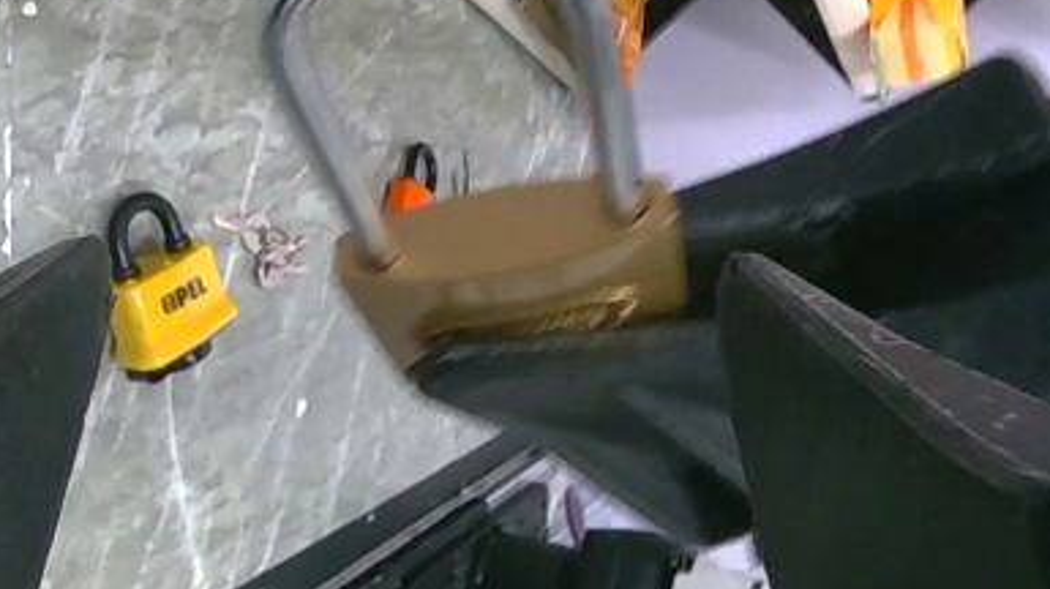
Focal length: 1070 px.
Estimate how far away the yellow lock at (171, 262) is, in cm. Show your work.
Actual span ≈ 6.2 cm
Endpoints: (169, 204), (175, 365)
Span in the image = √((175 - 169)² + (365 - 204)²) = 161 px
Depth = focal length × actual span / span in the image = 1070 × 6.2 / 161 = 41.2 cm
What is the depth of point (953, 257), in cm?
18.9
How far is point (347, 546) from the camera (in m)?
0.571
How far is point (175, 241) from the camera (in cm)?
42.3
